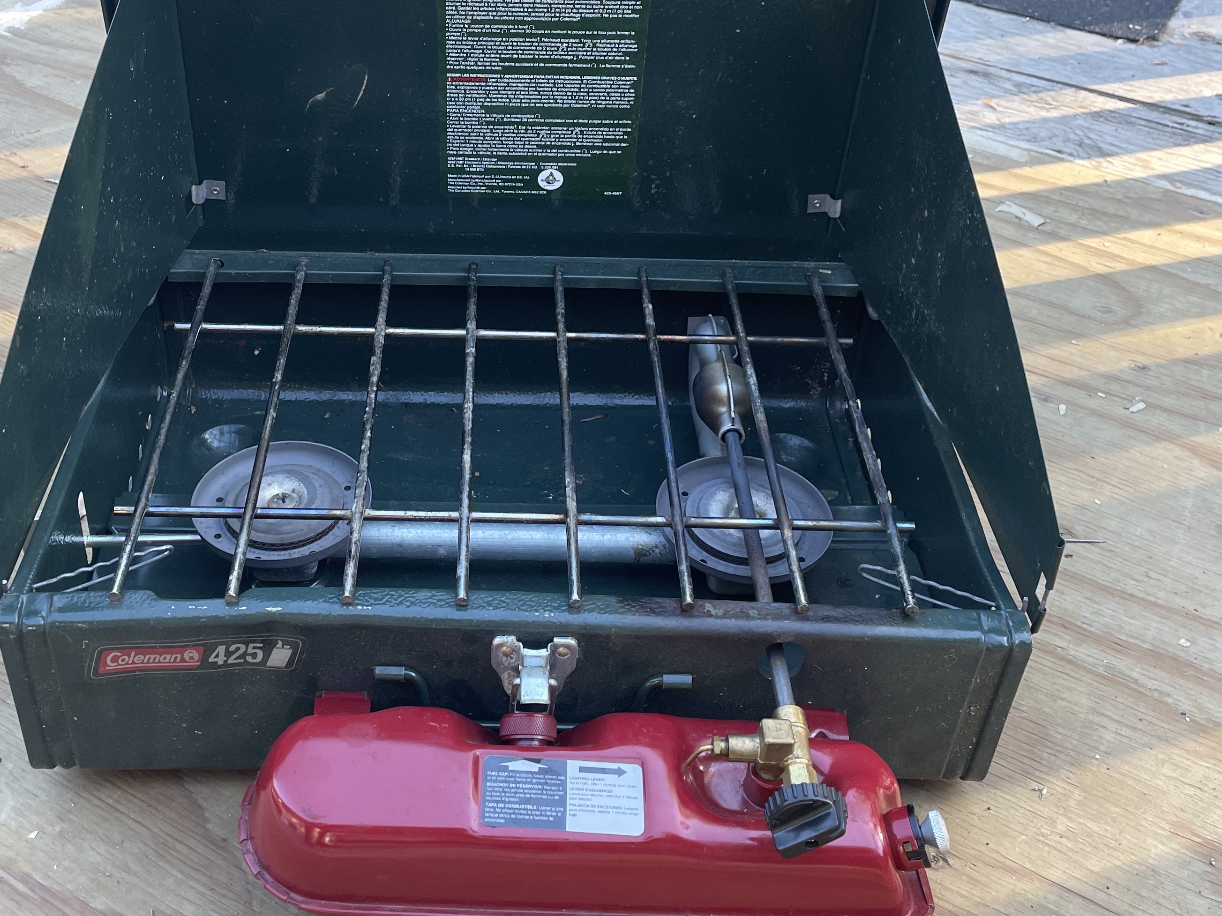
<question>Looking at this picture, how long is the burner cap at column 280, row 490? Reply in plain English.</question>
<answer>Best guess, 82 millimeters.</answer>
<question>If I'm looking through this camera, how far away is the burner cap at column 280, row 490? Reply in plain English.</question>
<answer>The depth is 878 millimeters.</answer>
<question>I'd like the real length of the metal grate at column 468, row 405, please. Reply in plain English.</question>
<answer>Looks like 320 millimeters.</answer>
